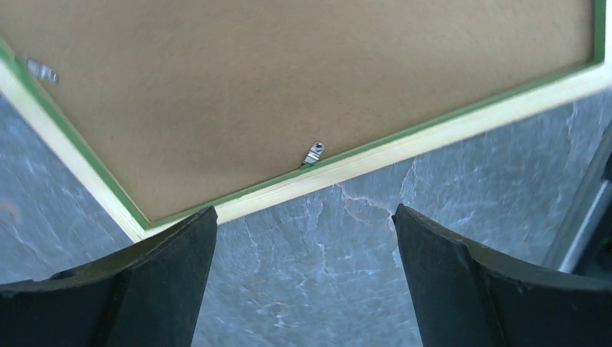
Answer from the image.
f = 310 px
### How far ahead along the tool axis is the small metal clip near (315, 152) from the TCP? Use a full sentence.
The fingertips would come level with the small metal clip near (315, 152) after a forward move of 2.5 inches.

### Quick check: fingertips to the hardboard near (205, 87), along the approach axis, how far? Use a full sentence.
The along-axis distance from the fingertips to the hardboard works out to 3.3 inches.

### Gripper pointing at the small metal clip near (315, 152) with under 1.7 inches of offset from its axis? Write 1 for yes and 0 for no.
1

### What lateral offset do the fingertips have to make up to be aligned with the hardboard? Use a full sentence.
With respect to the gripper tips, the lateral displacement of the hardboard is 2.5 inches left.

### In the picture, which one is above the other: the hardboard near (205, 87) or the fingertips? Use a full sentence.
The hardboard near (205, 87) appears above the fingertips in the picture.

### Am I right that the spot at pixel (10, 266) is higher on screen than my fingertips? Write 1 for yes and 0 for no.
0.

